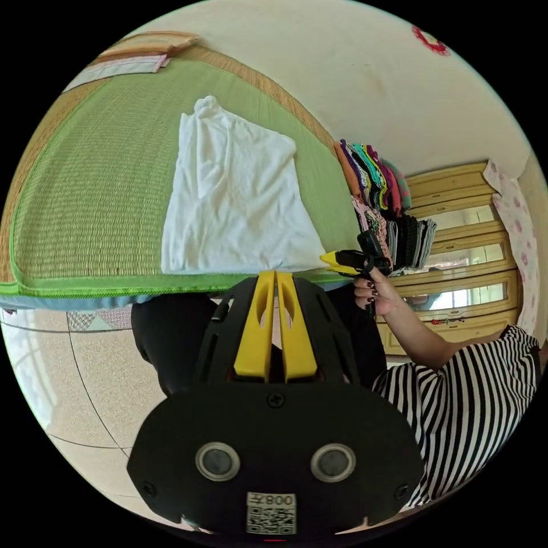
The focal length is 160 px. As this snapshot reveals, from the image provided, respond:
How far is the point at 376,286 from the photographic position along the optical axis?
40.1 cm

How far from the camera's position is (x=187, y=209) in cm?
24.2

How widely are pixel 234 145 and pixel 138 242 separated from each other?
0.356 metres

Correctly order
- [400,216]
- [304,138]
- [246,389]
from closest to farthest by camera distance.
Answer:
[246,389] < [304,138] < [400,216]

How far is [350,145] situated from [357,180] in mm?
367

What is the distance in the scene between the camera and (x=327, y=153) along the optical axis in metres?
0.923

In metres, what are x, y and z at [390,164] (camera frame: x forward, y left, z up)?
(1.261, -1.315, 1.285)

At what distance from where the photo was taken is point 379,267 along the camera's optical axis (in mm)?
400

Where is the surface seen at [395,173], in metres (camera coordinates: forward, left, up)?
(1.236, -1.328, 1.142)

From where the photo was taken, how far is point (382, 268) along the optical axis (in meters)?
0.402

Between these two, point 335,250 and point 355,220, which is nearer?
point 335,250

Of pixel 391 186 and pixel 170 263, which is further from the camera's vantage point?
pixel 391 186

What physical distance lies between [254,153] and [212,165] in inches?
7.00

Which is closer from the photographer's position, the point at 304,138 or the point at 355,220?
the point at 304,138

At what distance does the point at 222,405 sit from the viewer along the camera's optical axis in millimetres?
45

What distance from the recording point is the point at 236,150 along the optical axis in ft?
1.135

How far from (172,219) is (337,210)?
808 mm

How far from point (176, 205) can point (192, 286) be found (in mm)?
144

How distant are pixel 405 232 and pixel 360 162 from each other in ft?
2.937

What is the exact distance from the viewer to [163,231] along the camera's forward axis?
0.220 meters

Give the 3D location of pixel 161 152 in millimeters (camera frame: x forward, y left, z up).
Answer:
(219, 238, 260)

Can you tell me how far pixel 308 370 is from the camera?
6.2 cm

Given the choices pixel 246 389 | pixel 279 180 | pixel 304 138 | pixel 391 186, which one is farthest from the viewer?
pixel 391 186
